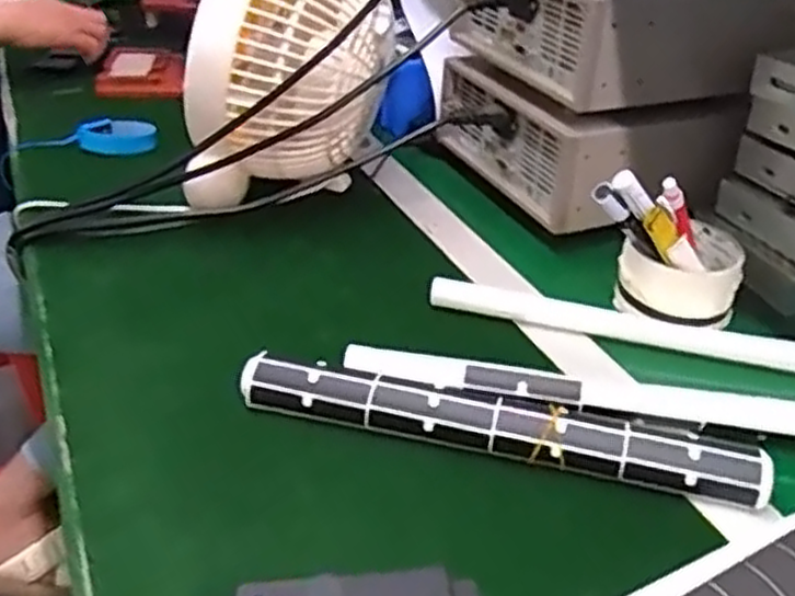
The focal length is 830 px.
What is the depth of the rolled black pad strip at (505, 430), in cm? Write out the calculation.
Edge pixels: (240, 371), (774, 482)
True span ≈ 30.8 cm
Span in the image = sqrt((774 - 240)^2 + (482 - 371)^2) = 545 px
Depth = focal length * true span / span in the image = 830 * 30.8 / 545 = 46.9 cm
